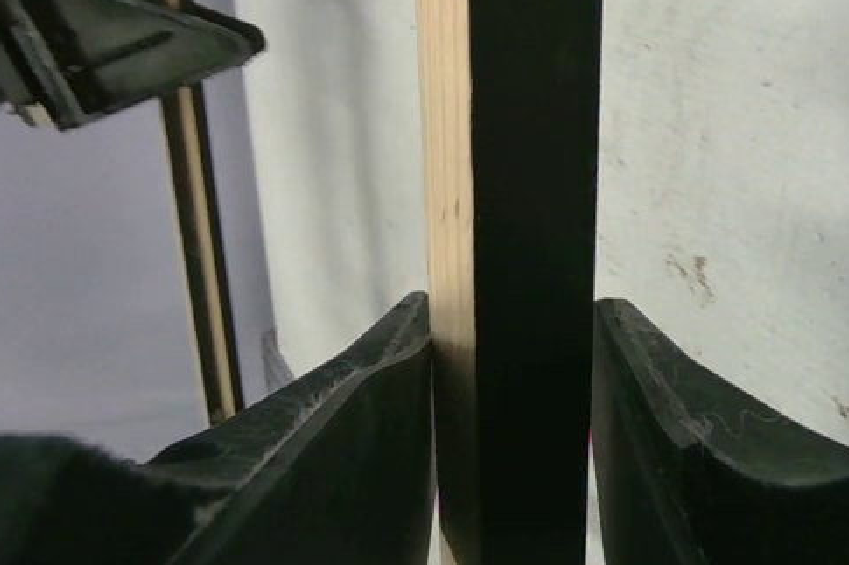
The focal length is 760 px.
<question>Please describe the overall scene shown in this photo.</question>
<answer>A long bar with a black face and a pale wooden side runs vertically through the view between two dark gripper fingers. Behind it lies a whitish surface, with a lavender-grey area to the left. Another dark and wood-coloured strip and a dark, pointed object appear on the left side.</answer>
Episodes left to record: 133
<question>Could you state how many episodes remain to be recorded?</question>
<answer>133 episodes</answer>
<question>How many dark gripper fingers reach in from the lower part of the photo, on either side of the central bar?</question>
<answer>Two dark gripper fingers reach in from the lower part of the photo.</answer>
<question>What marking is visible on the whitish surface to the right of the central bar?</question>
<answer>The whitish surface bears scattered brownish smudges and small dark specks.</answer>
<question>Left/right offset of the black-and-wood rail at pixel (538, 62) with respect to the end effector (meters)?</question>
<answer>right 0.004 m</answer>
